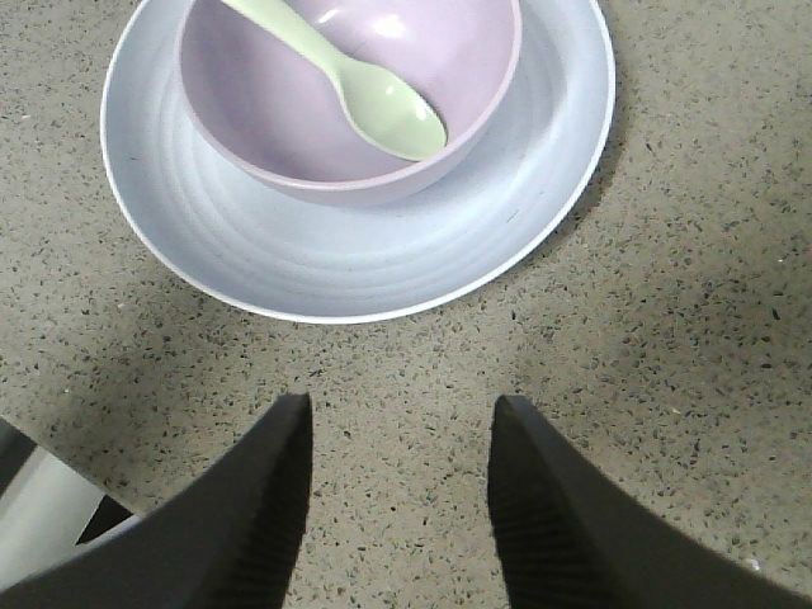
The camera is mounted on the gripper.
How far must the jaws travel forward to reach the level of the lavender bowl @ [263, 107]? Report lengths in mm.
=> 182 millimeters from the fingertips.
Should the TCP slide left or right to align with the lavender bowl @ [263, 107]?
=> Should be left.
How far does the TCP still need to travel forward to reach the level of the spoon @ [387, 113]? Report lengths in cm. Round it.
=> Around 19 centimeters forward.
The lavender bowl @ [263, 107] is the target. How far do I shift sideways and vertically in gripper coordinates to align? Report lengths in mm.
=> It's 60 millimeters left and 45 millimeters up in the gripper's frame.
